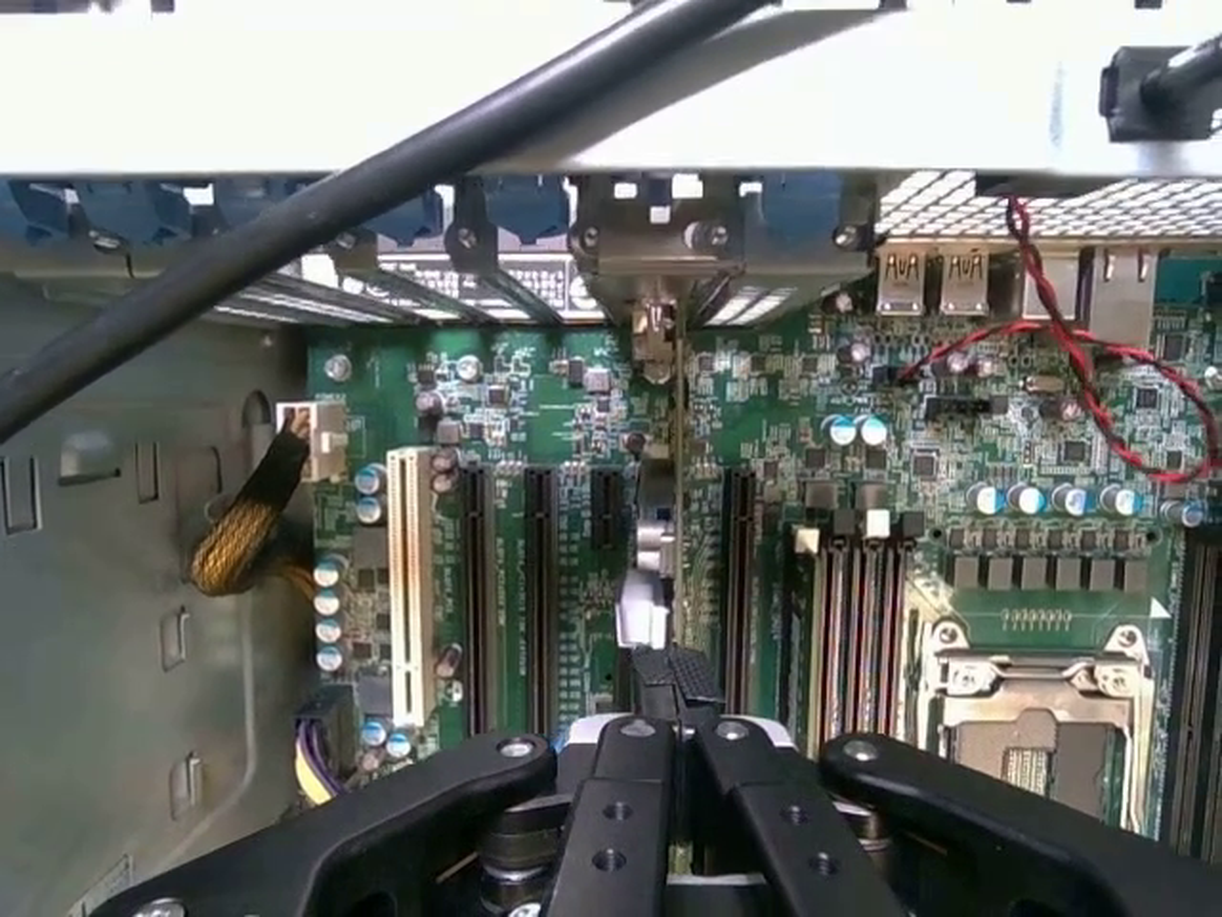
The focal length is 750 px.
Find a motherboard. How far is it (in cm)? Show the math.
Location: (923, 558)
Edge pixels: (315, 518), (1200, 580)
Size in pixels = sqrt((1200 - 315)^2 + (580 - 518)^2) = 887 px
Actual size ≈ 27.6 cm
Depth = focal length * actual size / size in pixels = 750 * 27.6 / 887 = 23.3 cm
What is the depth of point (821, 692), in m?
0.24
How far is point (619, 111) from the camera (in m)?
0.08
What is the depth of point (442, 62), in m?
0.08
